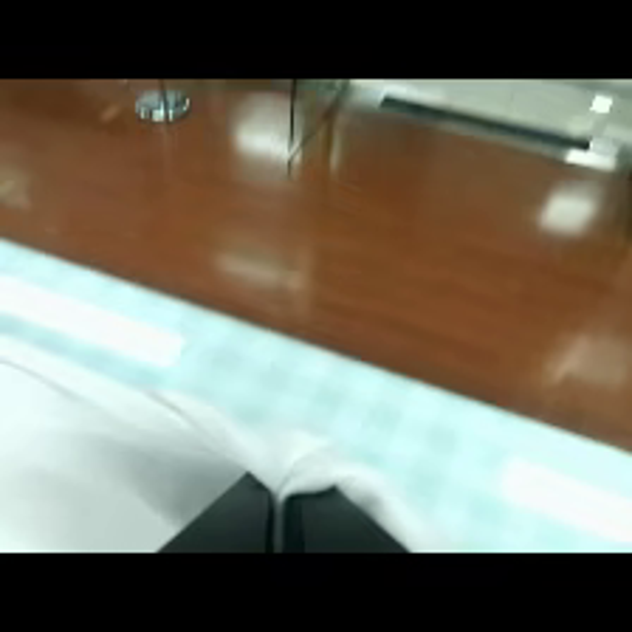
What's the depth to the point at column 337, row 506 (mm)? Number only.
158
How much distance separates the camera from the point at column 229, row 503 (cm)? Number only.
15.5
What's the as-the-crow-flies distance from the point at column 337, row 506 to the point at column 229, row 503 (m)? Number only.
0.026
